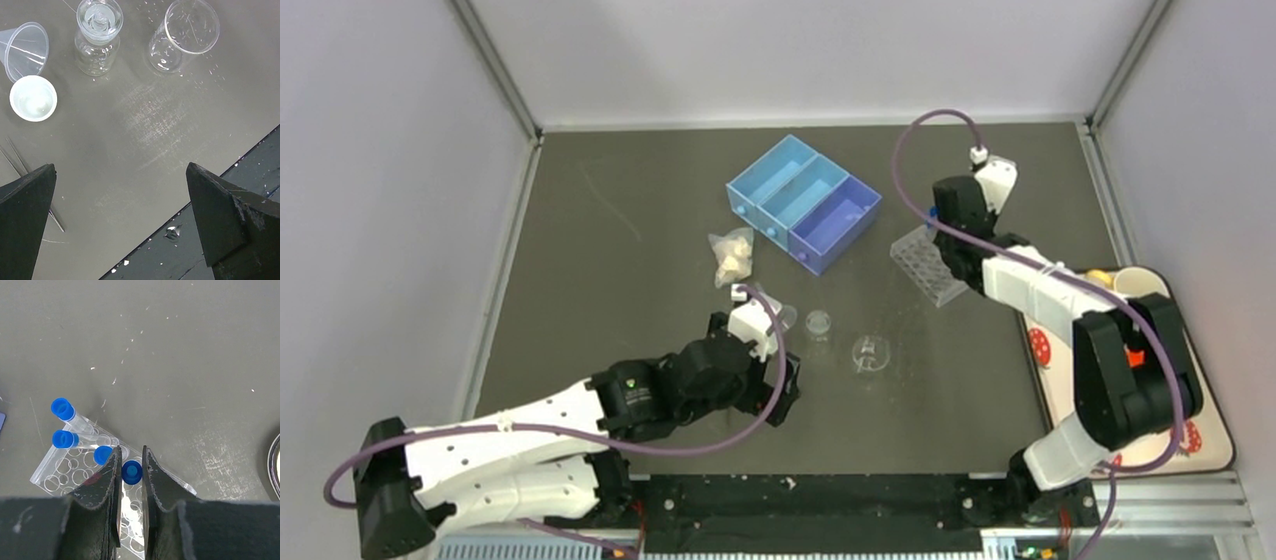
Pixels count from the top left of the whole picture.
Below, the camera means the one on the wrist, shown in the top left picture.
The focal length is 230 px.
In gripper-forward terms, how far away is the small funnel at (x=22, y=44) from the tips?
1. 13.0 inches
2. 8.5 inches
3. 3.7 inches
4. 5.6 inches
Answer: 4. 5.6 inches
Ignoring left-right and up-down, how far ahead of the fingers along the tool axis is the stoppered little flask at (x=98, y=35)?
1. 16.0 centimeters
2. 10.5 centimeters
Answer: 2. 10.5 centimeters
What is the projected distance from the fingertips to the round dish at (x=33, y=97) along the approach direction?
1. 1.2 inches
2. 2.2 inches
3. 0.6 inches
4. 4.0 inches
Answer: 4. 4.0 inches
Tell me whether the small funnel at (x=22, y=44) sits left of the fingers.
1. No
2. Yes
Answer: 2. Yes
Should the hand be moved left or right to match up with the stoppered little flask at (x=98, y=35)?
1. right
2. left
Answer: 2. left
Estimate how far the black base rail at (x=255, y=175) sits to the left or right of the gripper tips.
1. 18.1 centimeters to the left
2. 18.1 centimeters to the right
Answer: 2. 18.1 centimeters to the right
